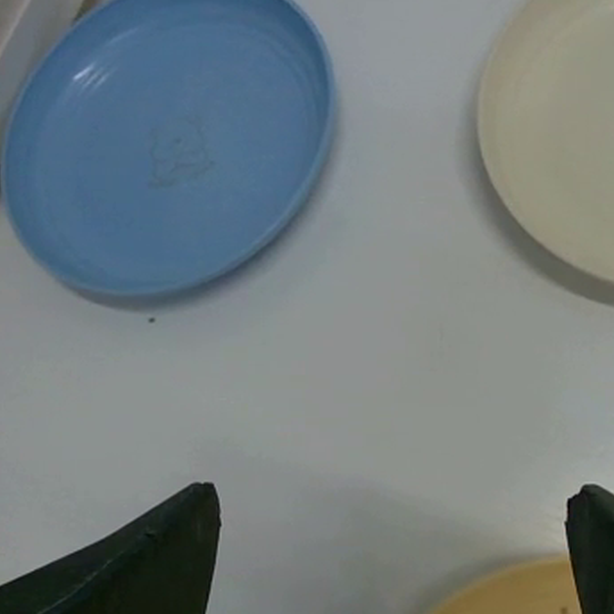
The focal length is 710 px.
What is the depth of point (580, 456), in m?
0.316
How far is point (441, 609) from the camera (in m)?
0.291
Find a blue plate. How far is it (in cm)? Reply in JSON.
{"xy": [170, 131], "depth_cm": 40.5}
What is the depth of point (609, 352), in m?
0.325
